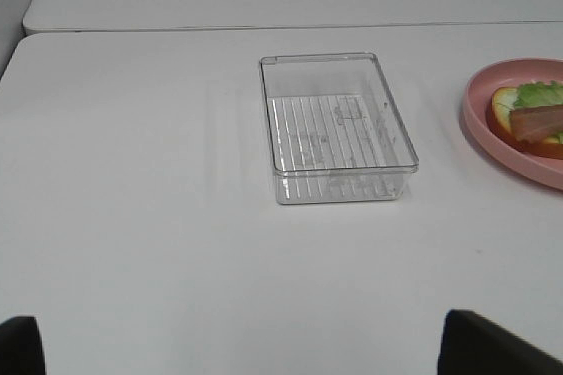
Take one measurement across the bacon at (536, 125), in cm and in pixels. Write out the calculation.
Real size ≈ 3.6 cm
Endpoints: (535, 107), (538, 141)
Apparent size = √((538 − 535)² + (141 − 107)²) = 34 px
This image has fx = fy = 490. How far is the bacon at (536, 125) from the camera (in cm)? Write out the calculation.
Depth = focal length × real size ÷ apparent size = 490 × 3.6 ÷ 34 = 51.9 cm
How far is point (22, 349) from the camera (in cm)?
10.9
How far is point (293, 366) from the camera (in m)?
0.37
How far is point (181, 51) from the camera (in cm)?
66.4
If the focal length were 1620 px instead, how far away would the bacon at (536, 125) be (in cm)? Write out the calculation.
Depth = focal length × real size ÷ apparent size = 1620 × 3.6 ÷ 34 = 171.5 cm
